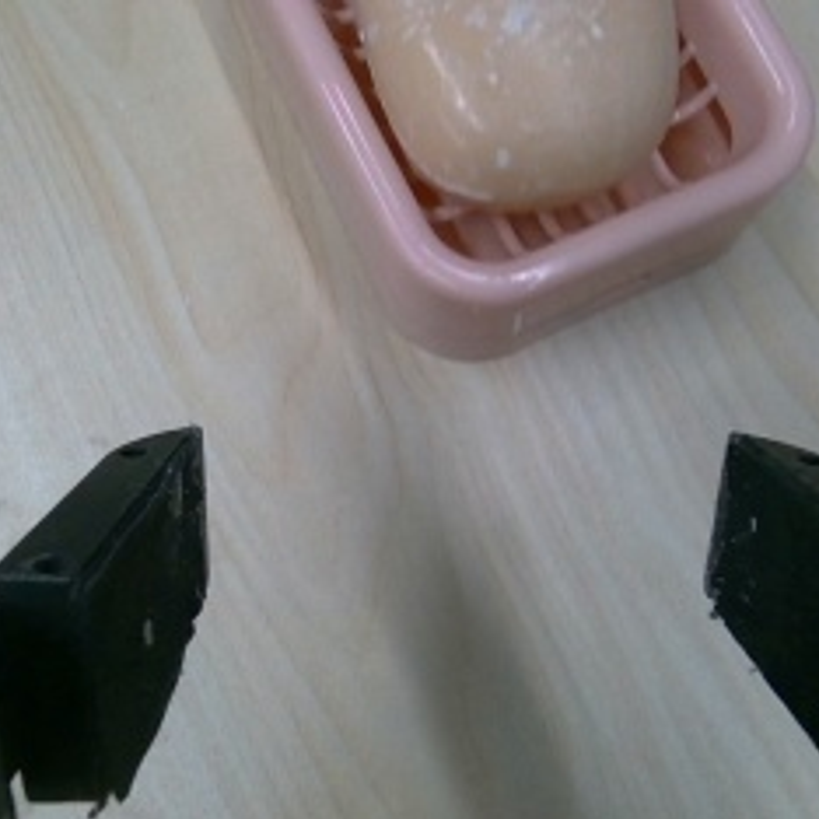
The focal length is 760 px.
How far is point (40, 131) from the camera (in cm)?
17.3
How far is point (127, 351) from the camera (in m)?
0.164
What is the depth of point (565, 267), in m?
0.132
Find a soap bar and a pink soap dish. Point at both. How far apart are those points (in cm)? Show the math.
Soap bar: pixel (526, 85), depth ~ 12.8 cm
Pink soap dish: pixel (491, 278), depth ~ 13.2 cm
Offset across the image ~ 3.3 cm
Depth offset = 13.2 - 12.8 = 0.4 cm
Distance = sqrt(offset across the image**2 + depth offset**2) = sqrt(3.3**2 + 0.4**2) = 3.3 cm
